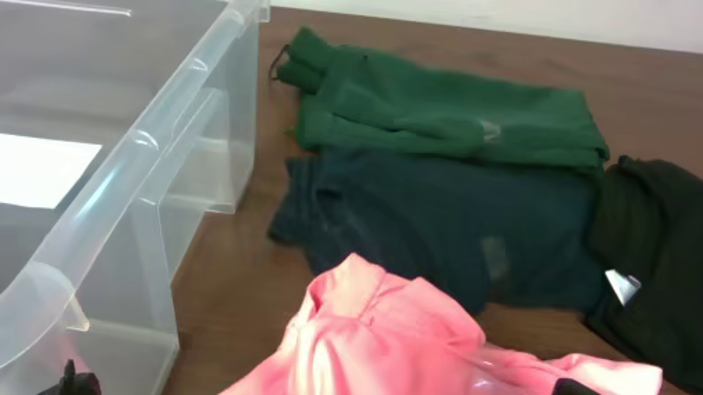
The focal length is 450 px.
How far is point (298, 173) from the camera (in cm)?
31.2
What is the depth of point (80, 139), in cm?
35.0
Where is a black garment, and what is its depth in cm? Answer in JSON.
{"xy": [681, 231], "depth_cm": 26.6}
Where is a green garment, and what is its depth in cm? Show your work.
Position in the image: (384, 103)
Edge pixels: (289, 84), (607, 157)
Span in pixels = √((607 − 289)² + (157 − 84)²) = 326 px
True span ≈ 25.0 cm
Distance = focal length × true span / span in pixels = 450 × 25.0 / 326 = 34.5 cm
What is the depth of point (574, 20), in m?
0.524
